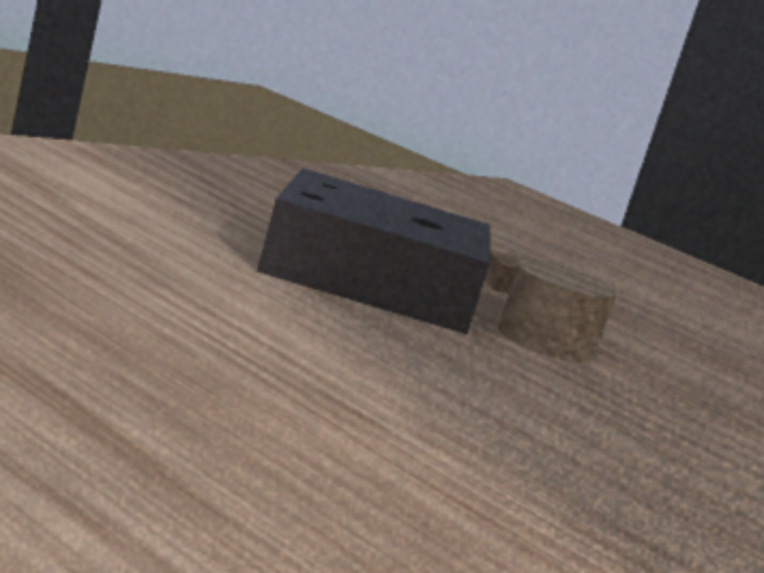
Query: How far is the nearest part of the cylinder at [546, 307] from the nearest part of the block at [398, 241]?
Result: 1 centimeter
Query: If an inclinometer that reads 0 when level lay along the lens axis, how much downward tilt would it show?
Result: 14°
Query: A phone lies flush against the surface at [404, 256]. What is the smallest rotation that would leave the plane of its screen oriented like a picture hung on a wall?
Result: 0°
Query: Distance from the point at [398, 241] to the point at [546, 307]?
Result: 6 centimeters
